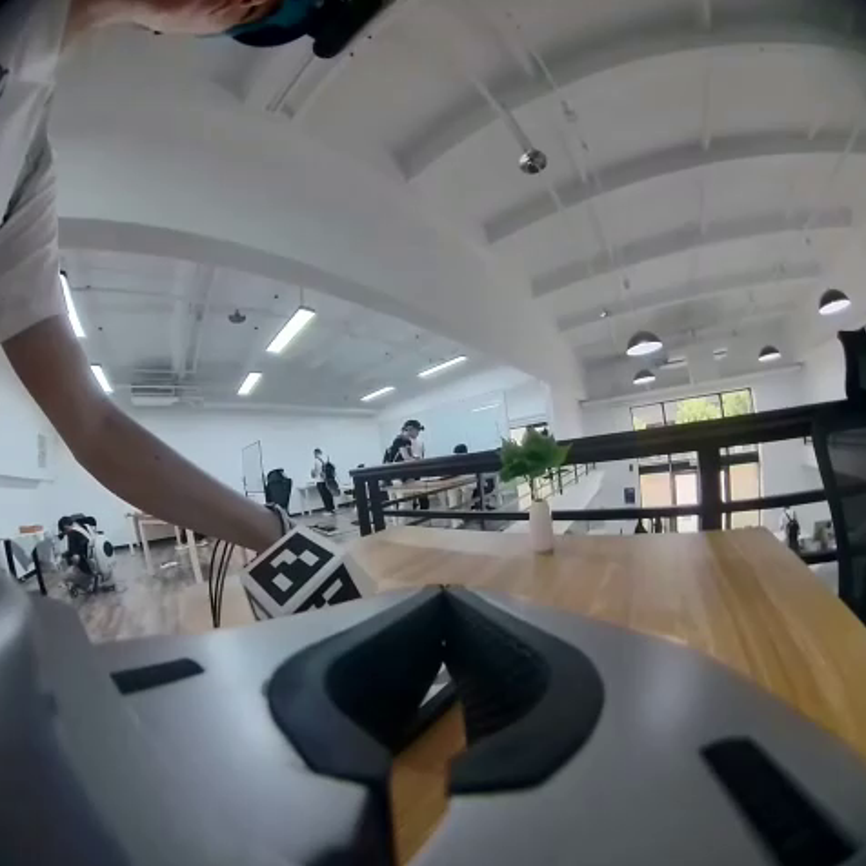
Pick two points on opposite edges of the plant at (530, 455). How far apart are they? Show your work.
Actual size ≈ 11.2 cm
Opposite edges: (516, 479), (543, 436)
Size in the image = √((543 - 516)² + (479 - 436)²) = 51 px
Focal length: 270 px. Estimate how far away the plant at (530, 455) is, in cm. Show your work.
Distance from the camera = focal length · actual size / size in the image = 270 · 11.2 / 51 = 59.3 cm
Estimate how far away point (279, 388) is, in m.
4.96
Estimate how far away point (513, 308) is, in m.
3.36
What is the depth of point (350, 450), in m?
5.95
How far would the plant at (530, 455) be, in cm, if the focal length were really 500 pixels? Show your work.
Distance from the camera = focal length · actual size / size in the image = 500 · 11.2 / 51 = 109.8 cm
